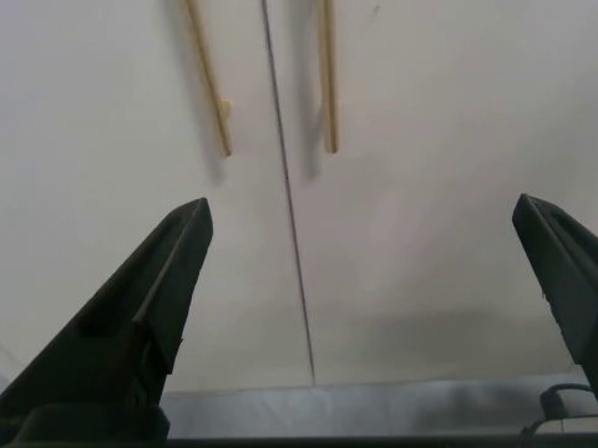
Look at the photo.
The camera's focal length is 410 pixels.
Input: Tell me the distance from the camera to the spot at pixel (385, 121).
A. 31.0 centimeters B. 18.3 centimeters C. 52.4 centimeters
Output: A. 31.0 centimeters
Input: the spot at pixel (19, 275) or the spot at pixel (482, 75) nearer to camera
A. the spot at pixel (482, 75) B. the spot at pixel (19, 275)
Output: A. the spot at pixel (482, 75)
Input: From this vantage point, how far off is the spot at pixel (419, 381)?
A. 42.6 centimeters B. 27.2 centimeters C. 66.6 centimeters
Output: C. 66.6 centimeters
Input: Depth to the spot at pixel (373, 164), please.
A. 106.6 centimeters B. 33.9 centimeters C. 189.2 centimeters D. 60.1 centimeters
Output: B. 33.9 centimeters
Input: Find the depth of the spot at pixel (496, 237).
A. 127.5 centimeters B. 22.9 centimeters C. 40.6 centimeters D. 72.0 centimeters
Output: C. 40.6 centimeters
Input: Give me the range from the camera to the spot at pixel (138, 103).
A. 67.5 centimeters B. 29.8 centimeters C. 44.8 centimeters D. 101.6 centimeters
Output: B. 29.8 centimeters
